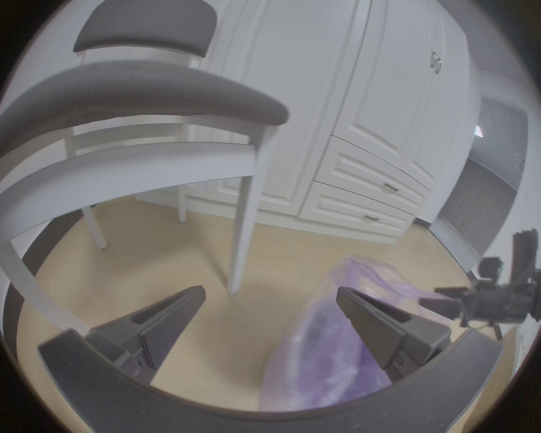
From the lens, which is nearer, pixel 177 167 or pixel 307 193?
pixel 177 167

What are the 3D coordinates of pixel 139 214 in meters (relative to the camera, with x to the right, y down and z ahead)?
(-0.577, -0.014, 0.508)

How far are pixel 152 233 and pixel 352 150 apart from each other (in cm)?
81.7

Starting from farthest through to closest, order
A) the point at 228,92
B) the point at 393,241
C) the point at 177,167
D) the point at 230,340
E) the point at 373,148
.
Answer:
the point at 393,241
the point at 373,148
the point at 230,340
the point at 177,167
the point at 228,92

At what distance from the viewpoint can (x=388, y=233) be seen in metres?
0.760

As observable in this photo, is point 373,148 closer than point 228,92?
No

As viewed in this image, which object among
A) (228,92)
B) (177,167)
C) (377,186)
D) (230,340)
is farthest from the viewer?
(377,186)

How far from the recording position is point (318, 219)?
665 millimetres

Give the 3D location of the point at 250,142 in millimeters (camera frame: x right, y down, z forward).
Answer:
(-24, -92, 169)

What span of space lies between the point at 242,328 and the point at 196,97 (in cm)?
42.8

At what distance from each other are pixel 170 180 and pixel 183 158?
0.023 m

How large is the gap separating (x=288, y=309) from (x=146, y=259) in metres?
0.470

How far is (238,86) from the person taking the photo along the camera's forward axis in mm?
93

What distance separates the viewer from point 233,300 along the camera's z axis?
365 mm

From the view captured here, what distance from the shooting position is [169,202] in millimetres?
590

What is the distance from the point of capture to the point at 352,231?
2.413ft

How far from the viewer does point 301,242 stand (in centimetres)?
65.3

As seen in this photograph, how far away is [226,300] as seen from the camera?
14.13 inches

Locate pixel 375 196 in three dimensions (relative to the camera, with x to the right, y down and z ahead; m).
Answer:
(0.496, -0.100, 0.595)

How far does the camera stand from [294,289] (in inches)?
17.45

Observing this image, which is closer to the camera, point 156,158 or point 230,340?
point 156,158

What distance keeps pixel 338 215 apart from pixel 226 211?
521 mm

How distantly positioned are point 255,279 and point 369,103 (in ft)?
2.387
